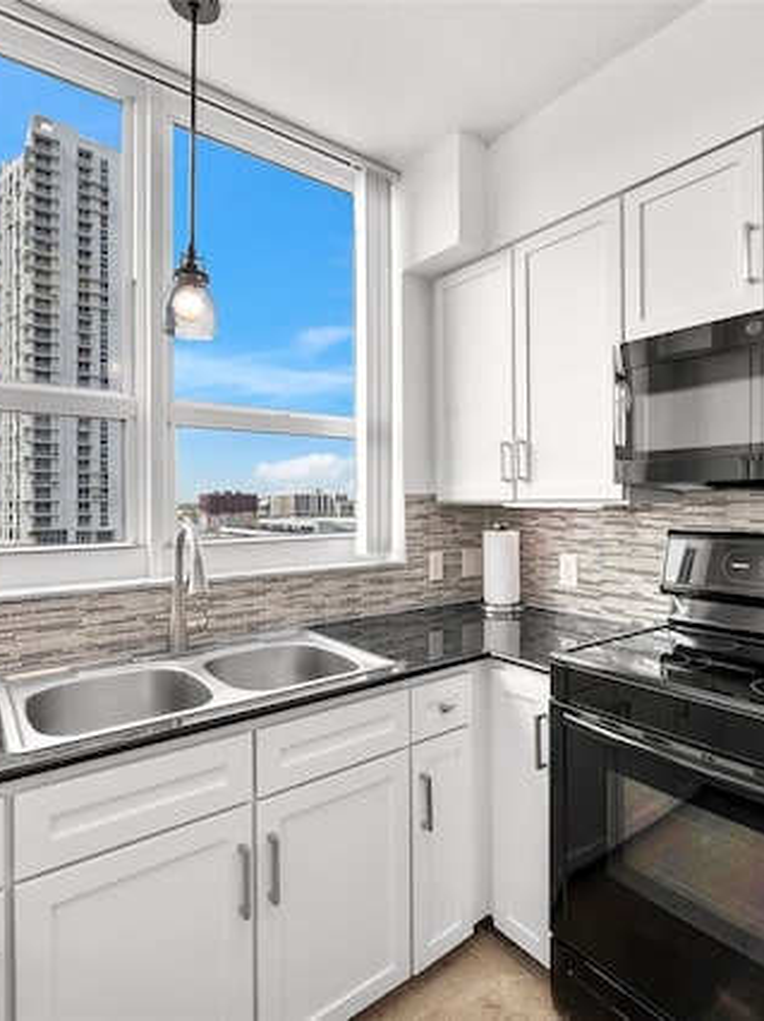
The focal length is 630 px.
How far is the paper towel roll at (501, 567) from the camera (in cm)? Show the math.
Edge pixels: (498, 524), (500, 610)
Actual size: about 32.2 cm
Apparent size = sqrt((500 - 498)^2 + (610 - 524)^2) = 86 px
Depth = focal length * actual size / apparent size = 630 * 32.2 / 86 = 235.9 cm
